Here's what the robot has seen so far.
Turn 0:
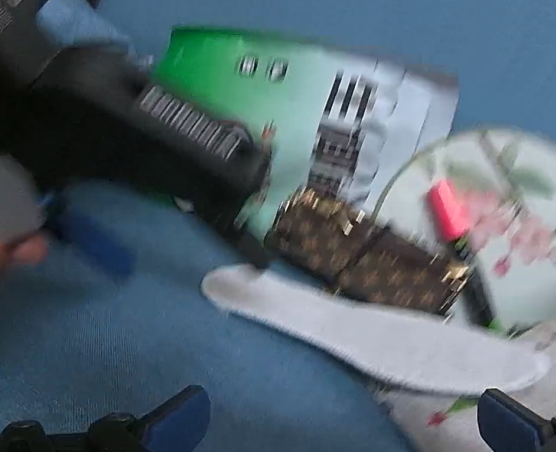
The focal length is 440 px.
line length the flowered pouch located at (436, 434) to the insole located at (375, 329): 73 millimeters
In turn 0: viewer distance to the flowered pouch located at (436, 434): 181 millimeters
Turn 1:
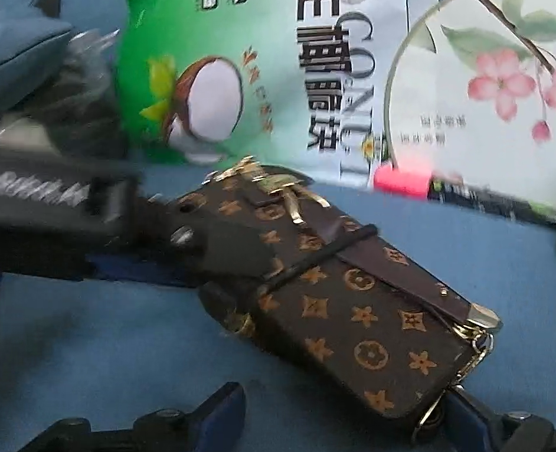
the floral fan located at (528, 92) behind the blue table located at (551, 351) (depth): 73 millimeters
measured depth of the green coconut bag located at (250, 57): 333 millimeters
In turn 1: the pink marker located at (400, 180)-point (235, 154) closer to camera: the pink marker located at (400, 180)
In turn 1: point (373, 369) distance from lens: 126 millimeters
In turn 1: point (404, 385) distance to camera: 124 millimeters
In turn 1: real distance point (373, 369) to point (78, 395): 146 millimeters
